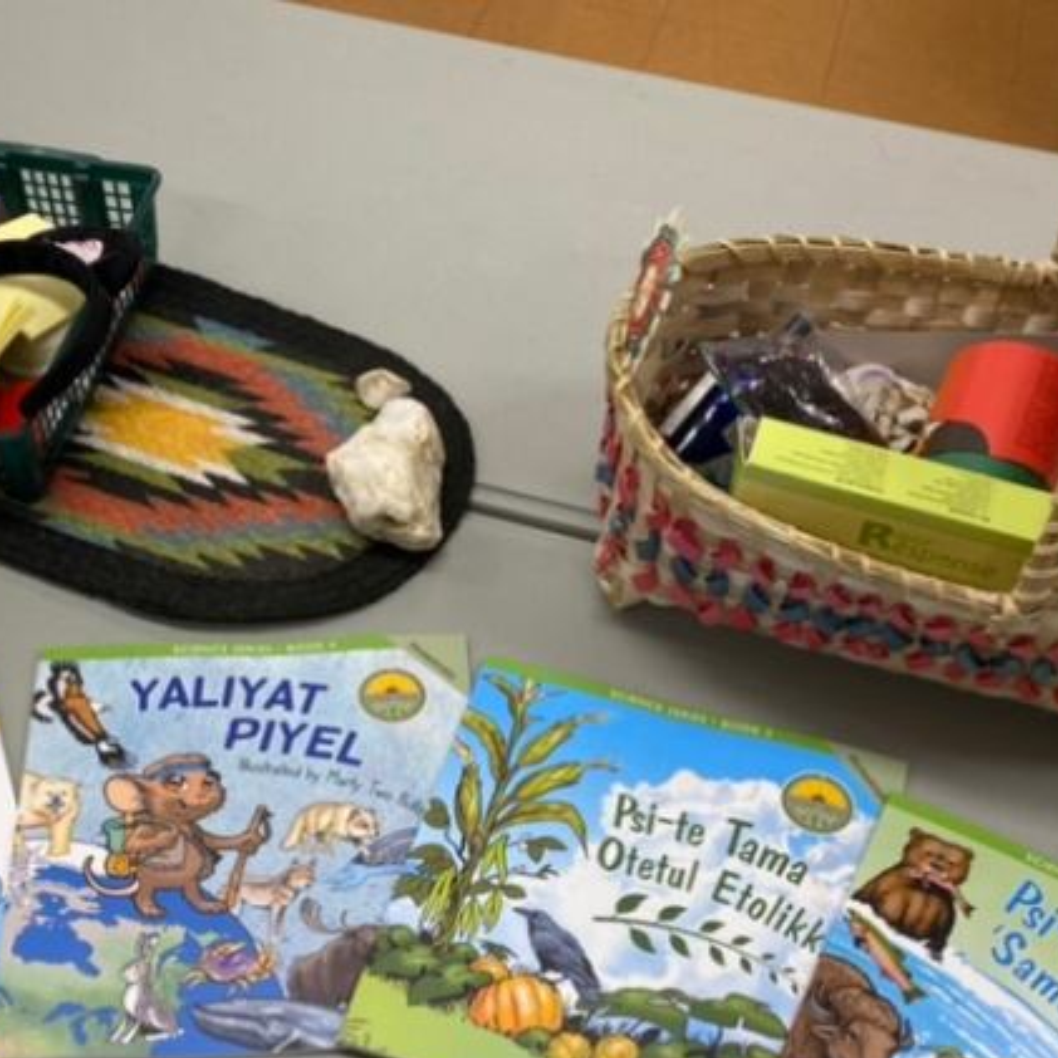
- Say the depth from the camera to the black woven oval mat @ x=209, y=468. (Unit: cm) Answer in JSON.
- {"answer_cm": 108.6}
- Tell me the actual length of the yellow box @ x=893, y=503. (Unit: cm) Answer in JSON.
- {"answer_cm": 13.9}
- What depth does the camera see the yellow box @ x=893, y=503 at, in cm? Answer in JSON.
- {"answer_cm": 92.3}
